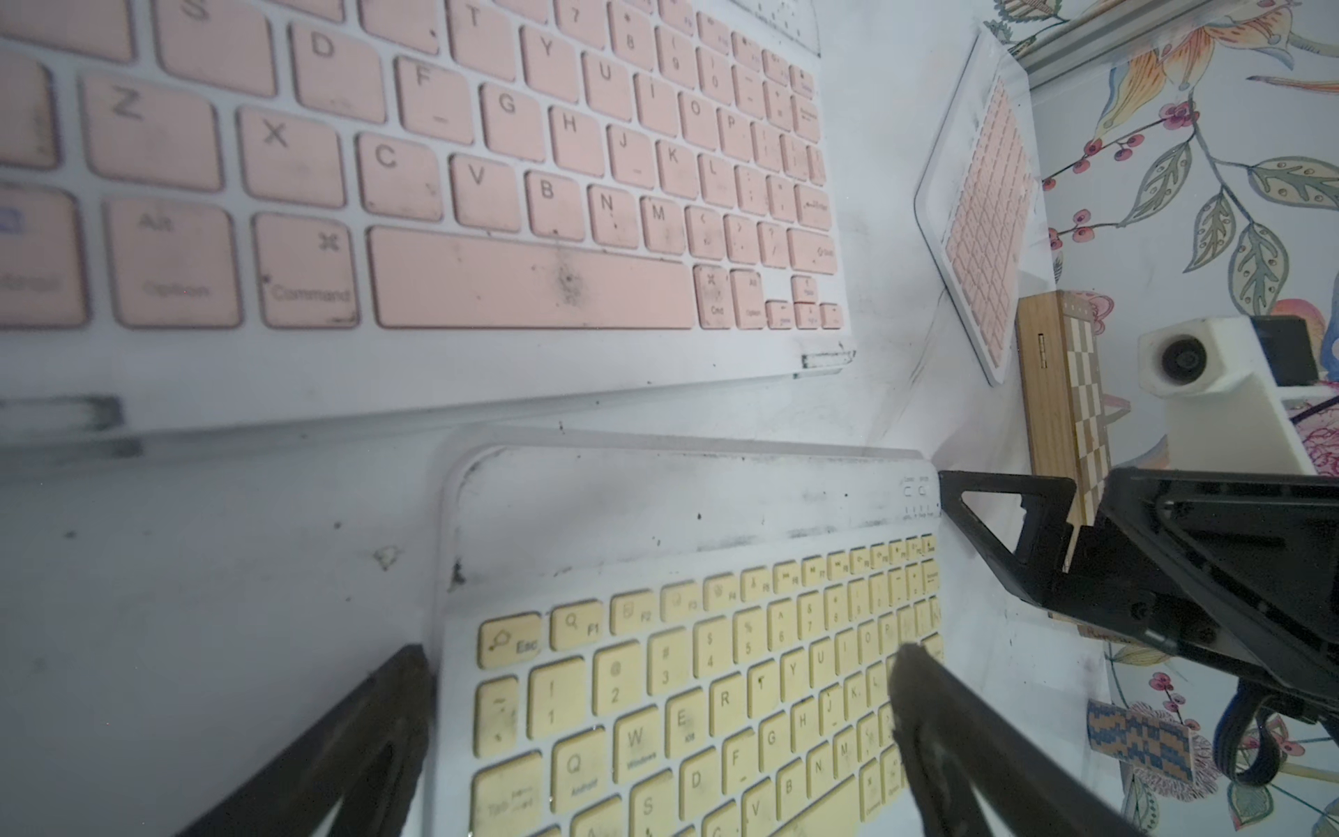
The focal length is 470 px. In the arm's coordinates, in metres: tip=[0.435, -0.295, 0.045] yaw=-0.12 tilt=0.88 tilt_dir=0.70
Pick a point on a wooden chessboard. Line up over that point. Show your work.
Wooden chessboard: pixel (1057, 347)
Spot straight below the gripper: (598, 640)
Offset right in the image ≈ 0.392 m
Offset up in the image ≈ 0.127 m
Image right, in the arm's axes = (cos(yaw), sin(yaw)) = (cos(-0.12), sin(-0.12)) = (0.993, -0.120)
Image up, in the arm's axes = (-sin(yaw), cos(yaw)) = (0.120, 0.993)
Move = offset right × image right + offset up × image up = 0.392 × (0.993, -0.120) + 0.127 × (0.120, 0.993) = (0.404, 0.079) m
New position = tip + move = (0.435, -0.295) + (0.404, 0.079) = (0.839, -0.216) m
Length of the move = √(0.404² + 0.079²) = 0.412 m
Lined up before the move (within 0.02 m)? 0.412 ≥ 0.02, so no
